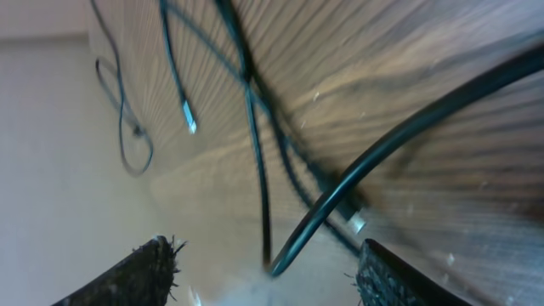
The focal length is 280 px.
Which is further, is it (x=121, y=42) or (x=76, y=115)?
(x=76, y=115)

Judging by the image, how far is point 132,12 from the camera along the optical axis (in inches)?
12.56

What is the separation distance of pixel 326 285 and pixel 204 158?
17.0 cm

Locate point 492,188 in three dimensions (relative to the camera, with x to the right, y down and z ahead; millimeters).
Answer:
(71, 12, 87)

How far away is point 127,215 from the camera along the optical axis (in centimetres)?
68.3

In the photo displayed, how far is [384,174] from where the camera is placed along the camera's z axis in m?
0.118

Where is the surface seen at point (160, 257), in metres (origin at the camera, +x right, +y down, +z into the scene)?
(-0.033, 0.031, 0.082)

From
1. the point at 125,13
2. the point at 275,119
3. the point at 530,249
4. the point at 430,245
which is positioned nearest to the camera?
the point at 530,249

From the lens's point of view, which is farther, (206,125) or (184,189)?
(184,189)

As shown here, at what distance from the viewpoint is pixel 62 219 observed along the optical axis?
620 mm

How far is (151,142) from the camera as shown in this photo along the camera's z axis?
1.541 ft

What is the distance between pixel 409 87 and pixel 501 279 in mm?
74

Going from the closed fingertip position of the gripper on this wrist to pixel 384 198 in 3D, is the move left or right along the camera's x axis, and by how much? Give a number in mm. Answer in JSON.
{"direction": "right", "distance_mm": 52}

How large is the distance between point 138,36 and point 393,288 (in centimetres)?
36.5

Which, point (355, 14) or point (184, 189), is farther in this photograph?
point (184, 189)

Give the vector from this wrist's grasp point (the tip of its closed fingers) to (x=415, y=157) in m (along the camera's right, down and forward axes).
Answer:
(0.056, -0.033, 0.010)

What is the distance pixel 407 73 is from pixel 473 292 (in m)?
0.087

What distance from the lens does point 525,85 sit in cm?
7.3

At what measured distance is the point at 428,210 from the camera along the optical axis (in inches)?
4.23

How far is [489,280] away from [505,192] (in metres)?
0.036

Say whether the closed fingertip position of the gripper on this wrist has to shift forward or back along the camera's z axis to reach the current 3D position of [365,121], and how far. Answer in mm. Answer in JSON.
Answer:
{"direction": "forward", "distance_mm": 22}

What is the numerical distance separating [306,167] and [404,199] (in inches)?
2.25

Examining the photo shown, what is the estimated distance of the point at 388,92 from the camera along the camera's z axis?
10.4 cm

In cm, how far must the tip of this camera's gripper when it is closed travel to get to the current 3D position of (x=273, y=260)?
15.4

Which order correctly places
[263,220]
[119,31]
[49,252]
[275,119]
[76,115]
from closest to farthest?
[275,119]
[263,220]
[119,31]
[49,252]
[76,115]

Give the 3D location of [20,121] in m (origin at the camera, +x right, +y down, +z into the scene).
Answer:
(-0.561, -0.068, 0.616)

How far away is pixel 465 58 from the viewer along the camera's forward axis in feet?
0.267
